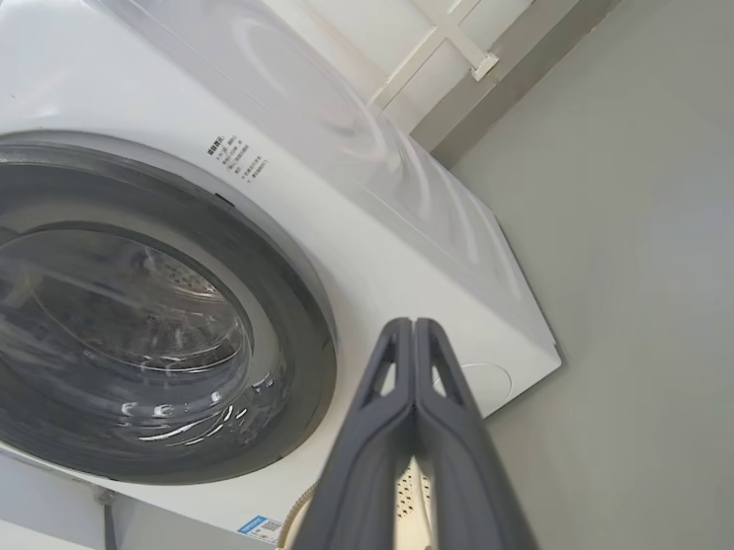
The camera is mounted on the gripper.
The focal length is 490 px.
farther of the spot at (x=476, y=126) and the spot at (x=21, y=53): the spot at (x=476, y=126)
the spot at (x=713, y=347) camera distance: 0.467 meters
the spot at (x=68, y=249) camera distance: 0.527 meters
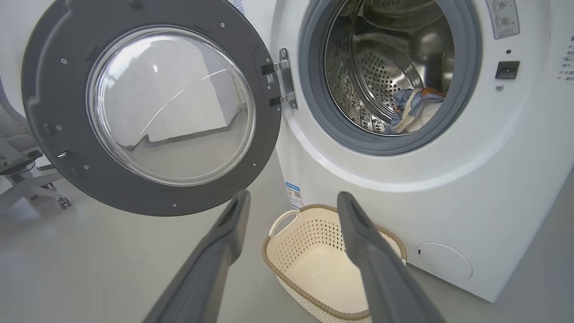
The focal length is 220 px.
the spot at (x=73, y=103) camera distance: 0.324 meters
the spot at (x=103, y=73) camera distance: 0.330 meters
